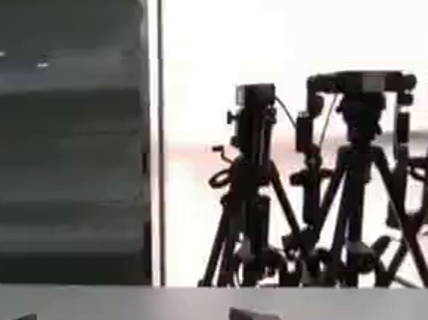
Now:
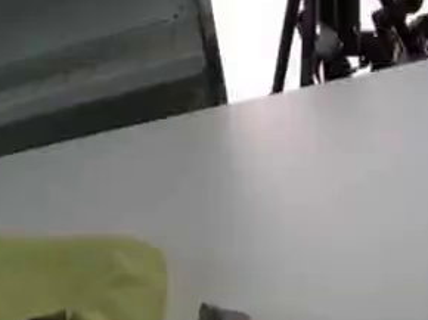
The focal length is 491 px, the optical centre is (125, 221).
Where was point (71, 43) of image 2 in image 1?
[46, 199]
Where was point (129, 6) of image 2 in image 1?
[100, 183]
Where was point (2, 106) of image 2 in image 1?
out of view
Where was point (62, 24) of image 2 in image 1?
[43, 182]
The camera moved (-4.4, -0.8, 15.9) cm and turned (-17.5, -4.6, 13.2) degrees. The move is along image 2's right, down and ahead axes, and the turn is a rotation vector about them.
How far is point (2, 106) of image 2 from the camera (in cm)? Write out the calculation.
Match in image 1: out of view, so can't triangulate
Depth ≈ 98.8 cm
